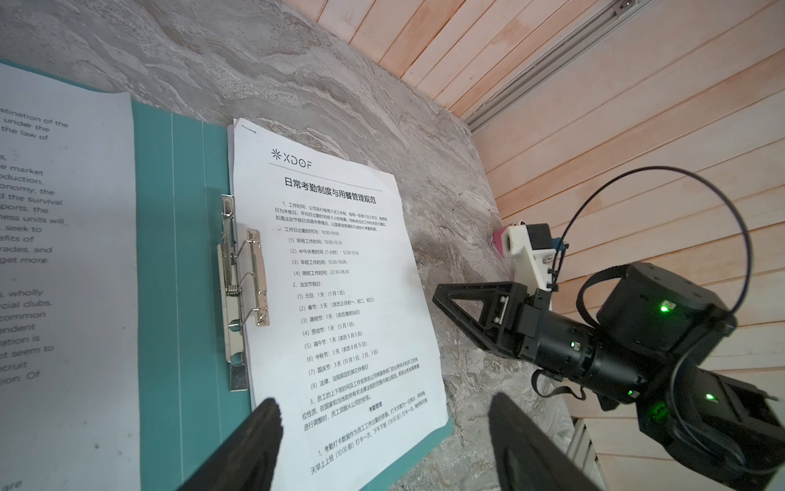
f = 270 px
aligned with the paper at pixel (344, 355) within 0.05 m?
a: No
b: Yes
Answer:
a: No
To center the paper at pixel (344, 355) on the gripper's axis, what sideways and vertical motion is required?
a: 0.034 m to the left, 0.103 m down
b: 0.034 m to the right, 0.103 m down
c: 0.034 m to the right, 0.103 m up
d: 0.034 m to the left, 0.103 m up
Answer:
a: 0.034 m to the left, 0.103 m down
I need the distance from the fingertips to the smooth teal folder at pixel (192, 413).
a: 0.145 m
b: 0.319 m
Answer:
a: 0.145 m
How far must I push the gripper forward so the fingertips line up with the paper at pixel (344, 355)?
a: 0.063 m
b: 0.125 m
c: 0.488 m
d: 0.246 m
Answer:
b: 0.125 m
